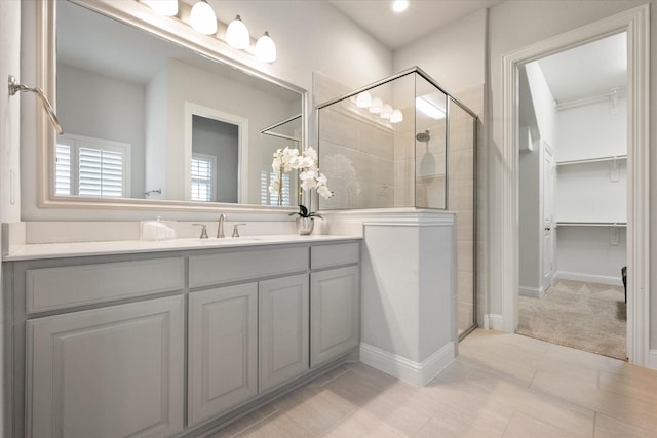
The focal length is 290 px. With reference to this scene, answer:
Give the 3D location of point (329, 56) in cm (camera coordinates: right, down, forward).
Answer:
(0, -139, 252)

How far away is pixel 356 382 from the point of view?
5.73 ft

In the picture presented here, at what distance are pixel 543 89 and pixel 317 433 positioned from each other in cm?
476

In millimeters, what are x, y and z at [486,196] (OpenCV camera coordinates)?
(1395, -200, 2598)

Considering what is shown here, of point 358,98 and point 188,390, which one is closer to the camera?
point 188,390

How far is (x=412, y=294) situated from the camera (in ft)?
5.70

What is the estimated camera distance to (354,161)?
2.59m

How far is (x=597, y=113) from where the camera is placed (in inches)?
173

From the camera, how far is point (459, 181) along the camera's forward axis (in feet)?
8.25

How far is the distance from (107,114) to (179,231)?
664 mm

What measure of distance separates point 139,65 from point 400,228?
1.69 meters

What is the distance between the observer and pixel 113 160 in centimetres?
145

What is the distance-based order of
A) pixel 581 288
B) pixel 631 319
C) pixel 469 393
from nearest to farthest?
pixel 469 393 → pixel 631 319 → pixel 581 288

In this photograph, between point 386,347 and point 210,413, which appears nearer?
point 210,413

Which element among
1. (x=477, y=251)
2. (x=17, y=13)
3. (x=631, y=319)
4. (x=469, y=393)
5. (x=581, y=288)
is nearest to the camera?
(x=17, y=13)

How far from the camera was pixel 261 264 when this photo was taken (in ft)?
4.70

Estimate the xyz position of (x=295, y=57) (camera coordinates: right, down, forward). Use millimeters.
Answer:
(-256, -1236, 2250)

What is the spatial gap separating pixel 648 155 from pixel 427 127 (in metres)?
1.40

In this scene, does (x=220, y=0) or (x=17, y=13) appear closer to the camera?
(x=17, y=13)

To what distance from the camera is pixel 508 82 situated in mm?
2523

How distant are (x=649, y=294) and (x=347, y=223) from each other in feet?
6.67

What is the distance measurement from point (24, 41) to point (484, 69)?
3067 millimetres

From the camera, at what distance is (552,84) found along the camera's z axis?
13.5 feet
